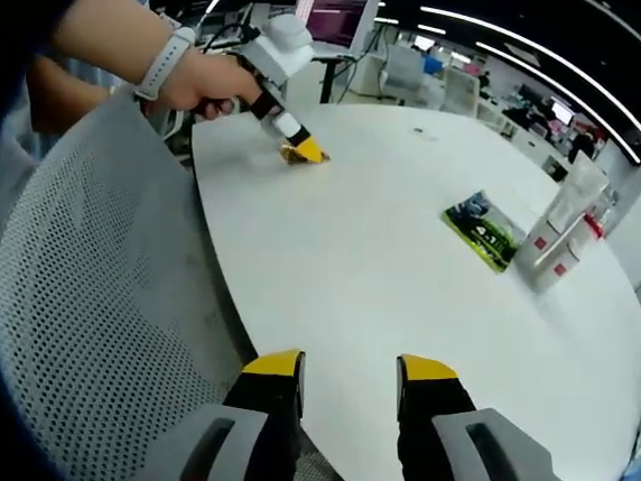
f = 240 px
Point <411, 177> has a depth from the camera of 0.342 metres.
From the camera's viewpoint, the closer of point <442, 76> and point <295, 141> is point <295, 141>.
Point <276, 259> lies at roughly 0.216 metres from the camera.
Checking point <347, 377> against point <219, 168>, the one with less depth is point <347, 377>.
The depth of point <477, 373> is 0.154 metres.
The straight-line distance between point <219, 168> and point <477, 373> is 0.389 metres.
Measured in 3D, the distance from point <442, 76> to point <295, 141> is 2.773 metres.
